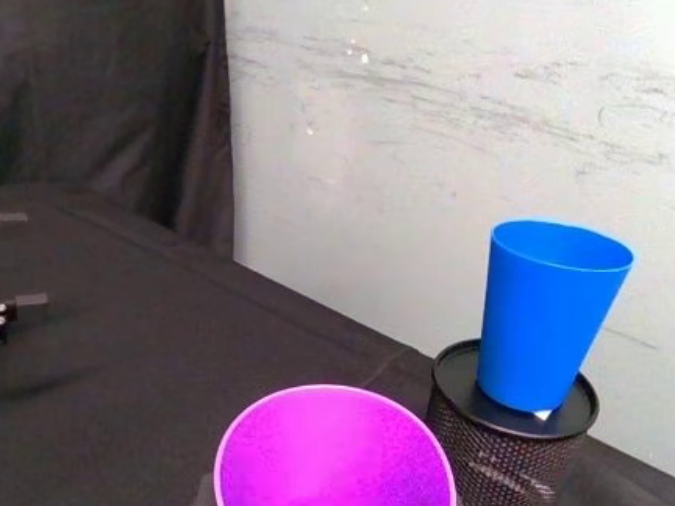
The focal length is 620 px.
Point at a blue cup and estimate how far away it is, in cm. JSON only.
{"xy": [557, 274], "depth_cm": 26.2}
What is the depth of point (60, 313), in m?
0.543
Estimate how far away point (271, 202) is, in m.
1.004
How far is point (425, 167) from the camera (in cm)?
77.7
